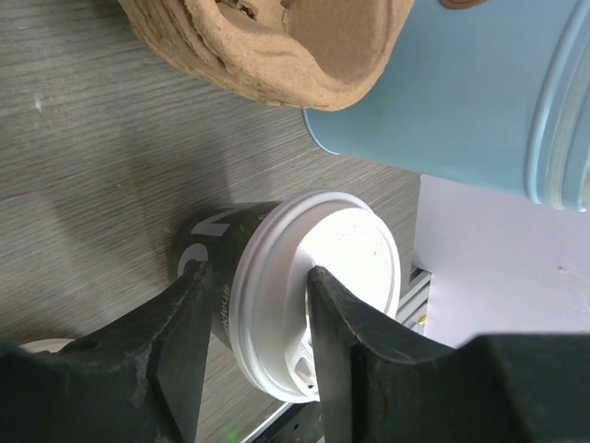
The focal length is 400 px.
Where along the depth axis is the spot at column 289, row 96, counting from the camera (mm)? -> It's about 140 millimetres away.
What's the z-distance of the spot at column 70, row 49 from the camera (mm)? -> 155 millimetres.
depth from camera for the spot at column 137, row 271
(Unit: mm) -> 208 millimetres or so.
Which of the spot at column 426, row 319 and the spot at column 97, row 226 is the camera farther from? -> I'd go with the spot at column 426, row 319.
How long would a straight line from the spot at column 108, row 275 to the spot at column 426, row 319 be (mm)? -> I get 474 millimetres.
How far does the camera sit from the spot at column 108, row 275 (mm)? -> That's 196 millimetres.
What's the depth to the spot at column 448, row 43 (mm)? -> Its depth is about 197 millimetres.
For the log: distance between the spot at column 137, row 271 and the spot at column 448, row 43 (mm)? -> Around 194 millimetres.
